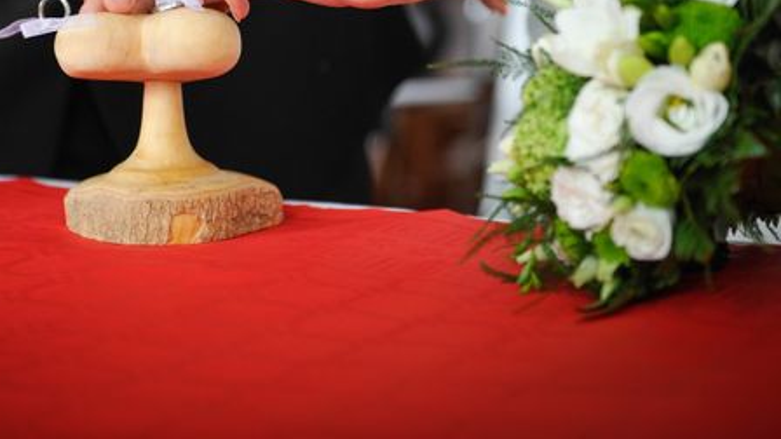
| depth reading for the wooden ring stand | 44 in |
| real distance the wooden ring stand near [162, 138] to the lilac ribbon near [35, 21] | 4 in |
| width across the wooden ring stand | 5 in |
